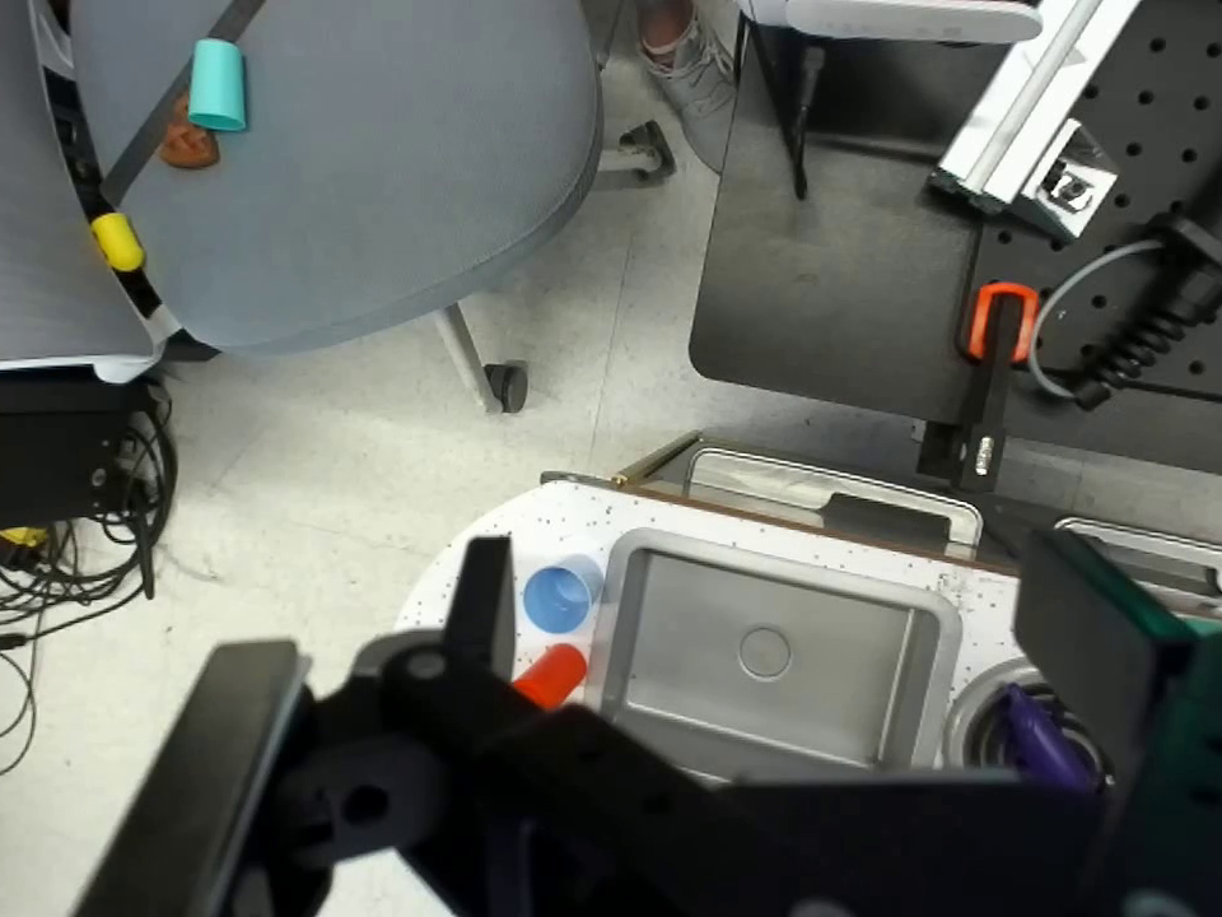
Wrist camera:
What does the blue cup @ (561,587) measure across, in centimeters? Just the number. 4.7
